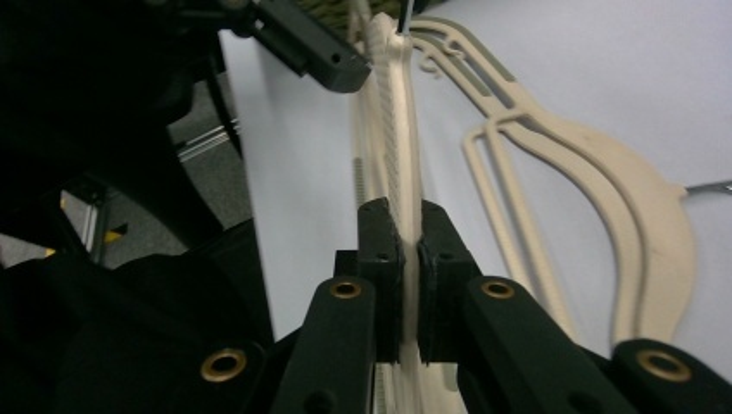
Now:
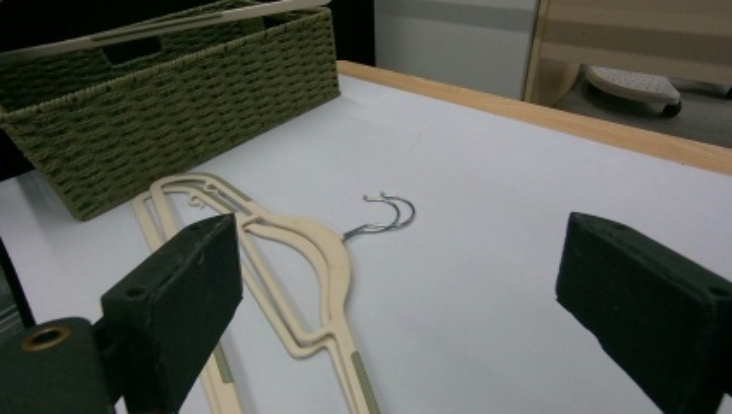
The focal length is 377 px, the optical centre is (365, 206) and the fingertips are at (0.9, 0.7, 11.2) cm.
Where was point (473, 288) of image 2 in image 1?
out of view
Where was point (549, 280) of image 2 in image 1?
out of view
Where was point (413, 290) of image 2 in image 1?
out of view
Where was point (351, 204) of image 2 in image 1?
[703, 127]
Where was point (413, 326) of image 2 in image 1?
out of view
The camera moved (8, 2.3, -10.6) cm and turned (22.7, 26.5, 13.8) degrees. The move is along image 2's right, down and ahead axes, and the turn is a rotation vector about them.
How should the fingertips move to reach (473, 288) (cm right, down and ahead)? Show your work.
Same point in image 1: out of view, so can't triangulate
Depth by eye ≈ 27.6 cm
Right of the camera = (x − centre x) × depth ÷ focal length = (473 − 365) × 27.6 ÷ 377 = 7.9 cm
Down from the camera = (y − centre y) × depth ÷ focal length = (288 − 206) × 27.6 ÷ 377 = 6.0 cm
From the fingertips = (right, down, depth) − fingertips = (7.9, 6.0, 27.6) − (0.9, 0.7, 11.2) = (7.0, 5.3, 16.4) cm
Is that point where the fingertips would close? no
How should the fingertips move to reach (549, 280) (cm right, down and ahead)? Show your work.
Same point in image 1: out of view, so can't triangulate
Depth by eye ≈ 27.4 cm
Right of the camera = (x − centre x) × depth ÷ focal length = (549 − 365) × 27.4 ÷ 377 = 13.4 cm
Down from the camera = (y − centre y) × depth ÷ focal length = (280 − 206) × 27.4 ÷ 377 = 5.4 cm
From the fingertips = (right, down, depth) − fingertips = (13.4, 5.4, 27.4) − (0.9, 0.7, 11.2) = (12.5, 4.7, 16.2) cm
Is that point where the fingertips would close? no
